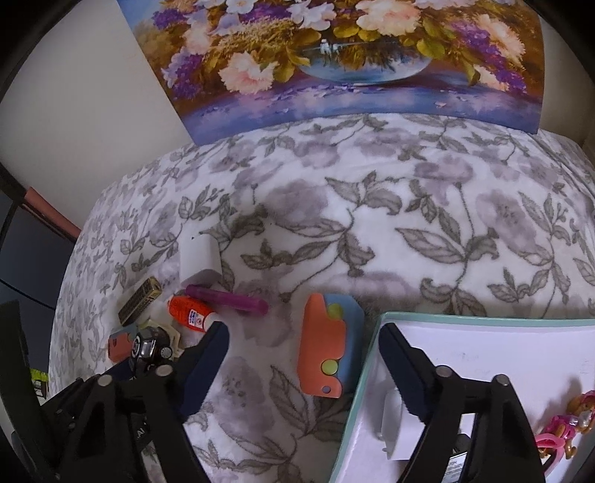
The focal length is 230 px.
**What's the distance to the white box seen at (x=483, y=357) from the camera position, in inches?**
4.5 inches

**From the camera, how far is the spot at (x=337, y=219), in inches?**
7.8 inches

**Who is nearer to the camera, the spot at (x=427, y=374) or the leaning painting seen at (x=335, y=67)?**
The spot at (x=427, y=374)

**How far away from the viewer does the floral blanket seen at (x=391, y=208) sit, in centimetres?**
18.7 centimetres

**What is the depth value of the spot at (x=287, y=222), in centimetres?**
21.2 centimetres

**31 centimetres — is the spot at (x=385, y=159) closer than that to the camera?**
Yep

